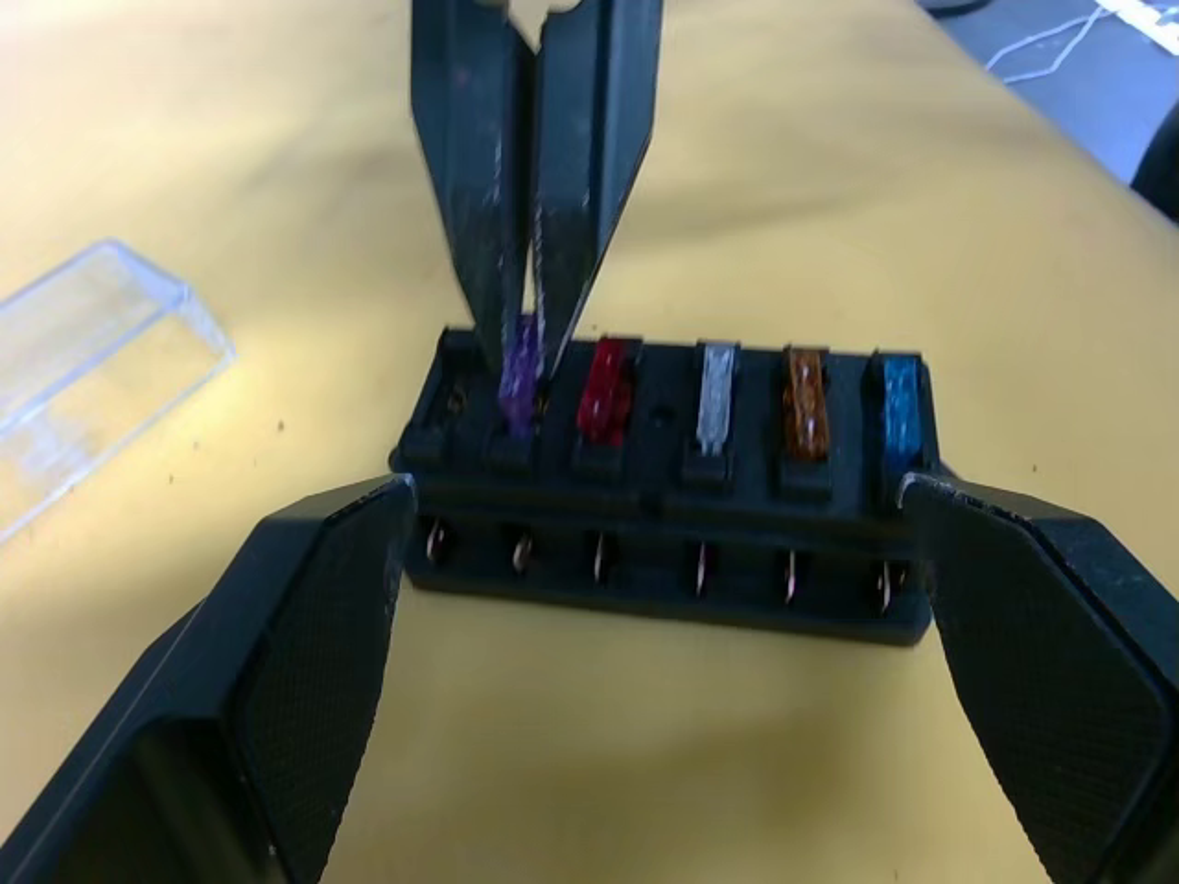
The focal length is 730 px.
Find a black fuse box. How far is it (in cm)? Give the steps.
Location: (653, 525)
Endpoints: (392, 469), (890, 498)
Span in pixels = √((890 - 392)² + (498 - 469)²) = 499 px
Physical span ≈ 8.2 cm
Distance from the camera = focal length · physical span / span in pixels = 730 · 8.2 / 499 = 12.0 cm
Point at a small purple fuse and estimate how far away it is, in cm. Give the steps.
Location: (522, 367)
Endpoints: (512, 435), (527, 314)
Span in pixels = √((527 - 512)² + (435 - 314)²) = 122 px
Physical span ≈ 2.0 cm
Distance from the camera = focal length · physical span / span in pixels = 730 · 2.0 / 122 = 12.0 cm
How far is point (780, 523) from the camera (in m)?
0.115
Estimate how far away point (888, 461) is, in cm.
11.4
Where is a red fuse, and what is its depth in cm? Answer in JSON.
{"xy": [603, 413], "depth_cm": 12.0}
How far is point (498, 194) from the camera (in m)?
0.104
